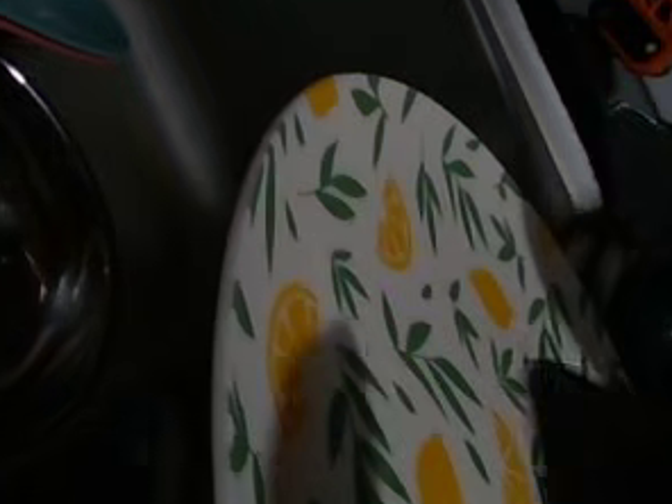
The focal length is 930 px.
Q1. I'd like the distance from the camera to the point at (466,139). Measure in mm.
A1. 181

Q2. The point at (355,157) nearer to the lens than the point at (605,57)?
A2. Yes.

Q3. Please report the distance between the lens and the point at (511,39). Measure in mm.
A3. 458

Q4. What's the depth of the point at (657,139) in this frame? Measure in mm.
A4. 218

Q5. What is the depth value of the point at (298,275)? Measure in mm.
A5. 117

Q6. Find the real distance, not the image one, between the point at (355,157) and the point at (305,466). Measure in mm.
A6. 50

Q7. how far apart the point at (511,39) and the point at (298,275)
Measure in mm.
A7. 368

